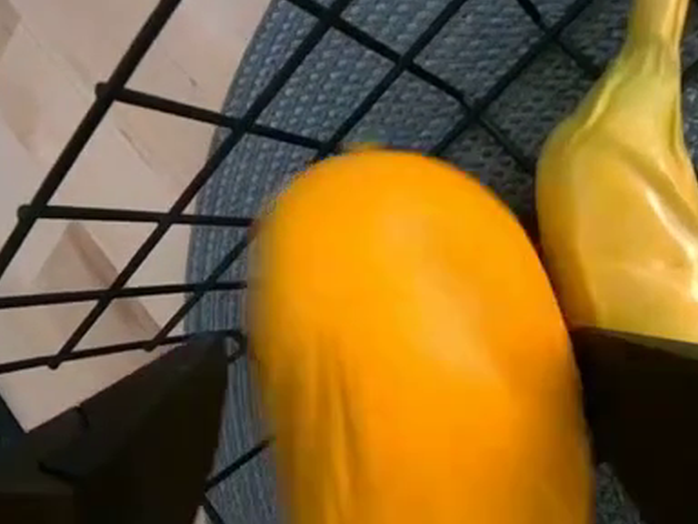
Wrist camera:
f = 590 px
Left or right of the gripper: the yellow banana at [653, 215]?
right
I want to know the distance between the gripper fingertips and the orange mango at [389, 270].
~2.5 centimeters
